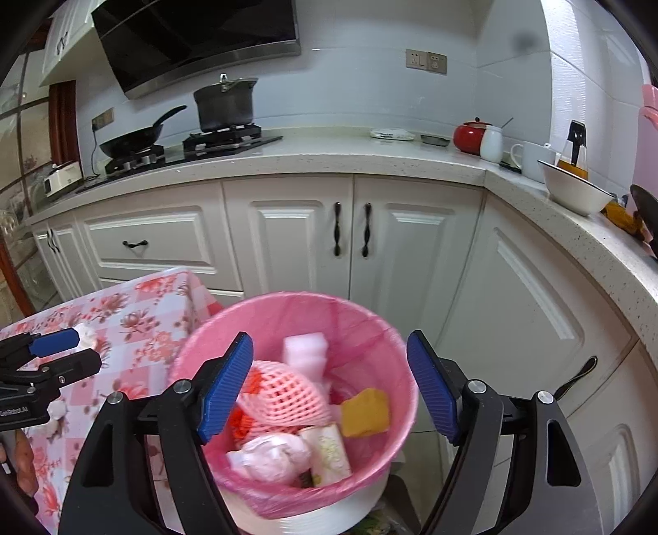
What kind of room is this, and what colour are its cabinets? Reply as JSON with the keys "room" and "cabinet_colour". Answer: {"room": "kitchen", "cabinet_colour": "white"}
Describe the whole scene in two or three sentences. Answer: A pink-lined bin holding crumpled wrappers, pink foam netting and a yellow item sits in a kitchen, with black gripper jaws with blue pads on either side of it. Behind it, white cabinets run beneath a pale speckled counter that holds a gas stove with a pan and a pot, a red kettle and a white bowl. A table with a floral checked cloth is on the left.
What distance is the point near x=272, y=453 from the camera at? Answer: The distance between the lens and the point near x=272, y=453 is 165 mm.
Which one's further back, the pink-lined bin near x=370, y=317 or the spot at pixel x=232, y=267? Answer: Between the pink-lined bin near x=370, y=317 and the spot at pixel x=232, y=267, the more distant from the lens is the spot at pixel x=232, y=267.
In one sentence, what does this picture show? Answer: It shows a gripper with blue-padded jaws held over a pink-lined bin of discarded items in a kitchen with white cabinets.
